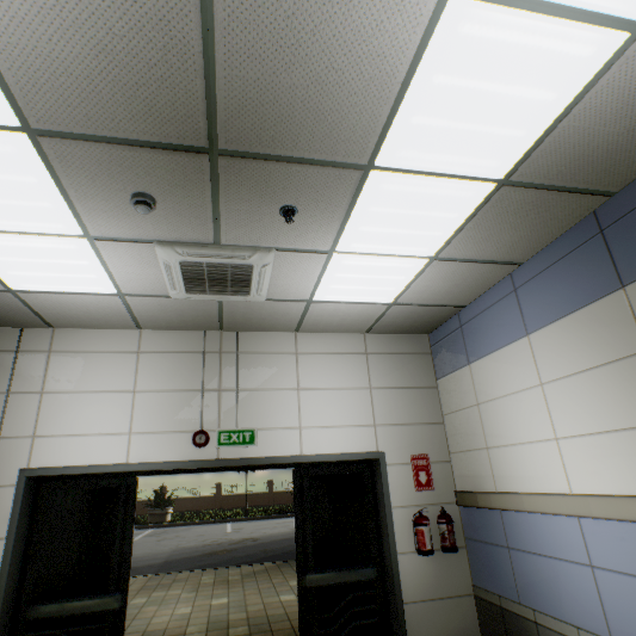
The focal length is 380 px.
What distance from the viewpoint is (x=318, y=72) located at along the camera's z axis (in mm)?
1983

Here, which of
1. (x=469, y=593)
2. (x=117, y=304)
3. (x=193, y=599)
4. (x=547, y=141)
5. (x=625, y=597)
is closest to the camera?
(x=547, y=141)

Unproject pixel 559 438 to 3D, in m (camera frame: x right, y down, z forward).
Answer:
(2.15, 1.09, 3.42)

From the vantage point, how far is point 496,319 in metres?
4.28

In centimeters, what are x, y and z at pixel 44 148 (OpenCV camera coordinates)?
(-161, -99, 225)

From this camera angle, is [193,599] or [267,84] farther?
[193,599]

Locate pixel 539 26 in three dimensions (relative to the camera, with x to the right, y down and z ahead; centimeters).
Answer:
(103, -134, 188)

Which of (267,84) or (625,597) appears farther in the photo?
(625,597)

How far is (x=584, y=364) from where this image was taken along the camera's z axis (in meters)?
3.22

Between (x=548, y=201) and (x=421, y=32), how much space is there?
181 centimetres

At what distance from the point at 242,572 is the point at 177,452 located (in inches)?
248

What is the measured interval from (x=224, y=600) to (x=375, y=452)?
4.56 m

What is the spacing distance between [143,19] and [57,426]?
4151mm

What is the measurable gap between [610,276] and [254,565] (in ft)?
32.9

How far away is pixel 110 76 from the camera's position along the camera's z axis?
75.4 inches

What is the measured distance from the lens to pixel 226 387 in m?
4.76

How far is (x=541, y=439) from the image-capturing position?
11.8ft

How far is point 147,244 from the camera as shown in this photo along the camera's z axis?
10.4ft

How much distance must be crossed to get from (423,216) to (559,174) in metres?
0.94

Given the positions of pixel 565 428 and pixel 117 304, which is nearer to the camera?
pixel 565 428

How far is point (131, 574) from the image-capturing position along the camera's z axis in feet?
30.1

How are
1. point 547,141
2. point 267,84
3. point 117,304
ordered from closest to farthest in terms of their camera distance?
point 267,84
point 547,141
point 117,304

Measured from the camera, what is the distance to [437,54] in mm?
1953
